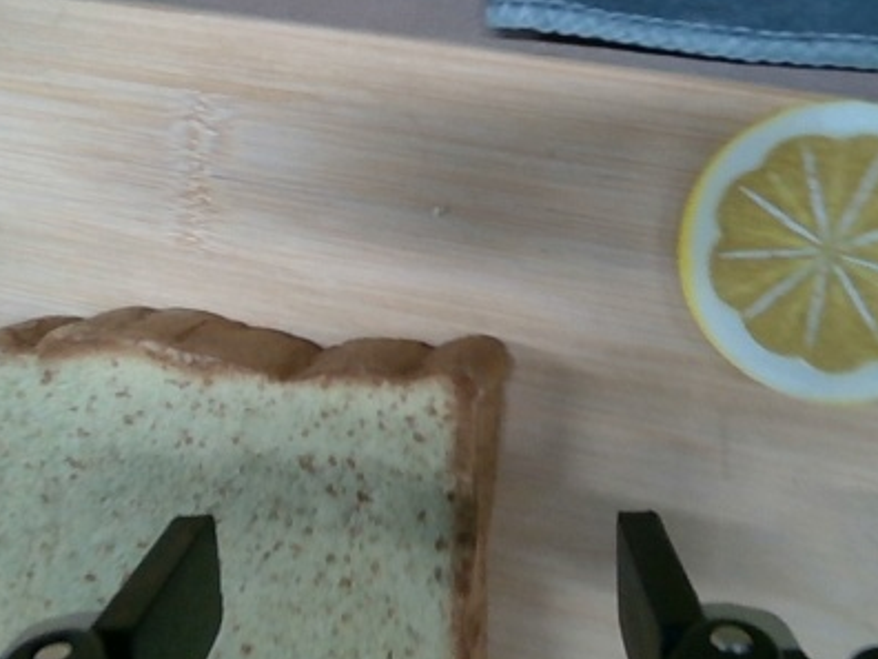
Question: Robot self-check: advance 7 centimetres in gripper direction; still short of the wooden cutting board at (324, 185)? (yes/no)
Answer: no

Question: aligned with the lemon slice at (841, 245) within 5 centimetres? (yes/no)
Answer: no

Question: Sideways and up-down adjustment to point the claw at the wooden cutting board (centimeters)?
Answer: left 2.2 / up 6.6

